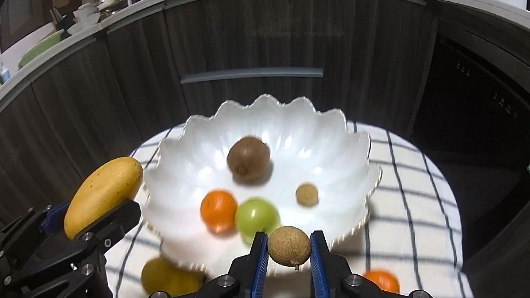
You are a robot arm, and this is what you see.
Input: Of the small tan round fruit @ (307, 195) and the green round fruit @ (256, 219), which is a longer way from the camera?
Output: The small tan round fruit.
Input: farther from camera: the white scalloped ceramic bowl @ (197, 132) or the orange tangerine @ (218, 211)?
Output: The white scalloped ceramic bowl.
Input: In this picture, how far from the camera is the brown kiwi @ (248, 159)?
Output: 0.276 m.
